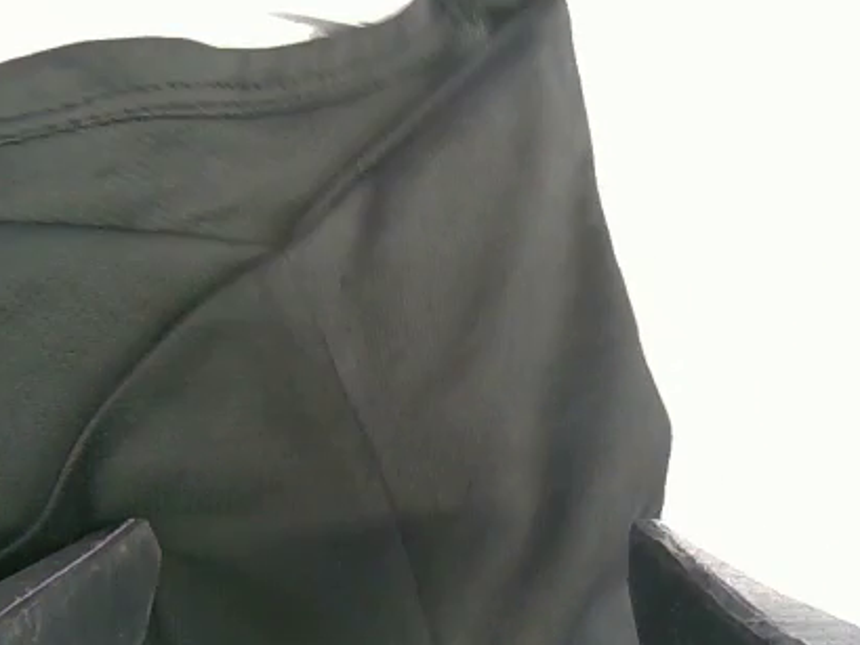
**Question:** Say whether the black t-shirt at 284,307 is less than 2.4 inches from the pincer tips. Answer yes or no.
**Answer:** yes

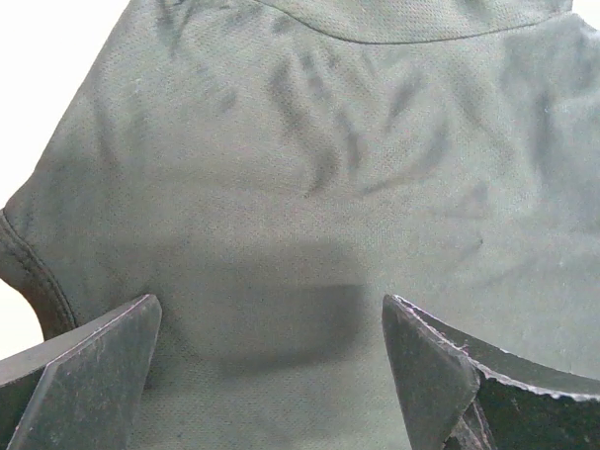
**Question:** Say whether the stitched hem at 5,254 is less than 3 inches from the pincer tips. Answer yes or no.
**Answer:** no

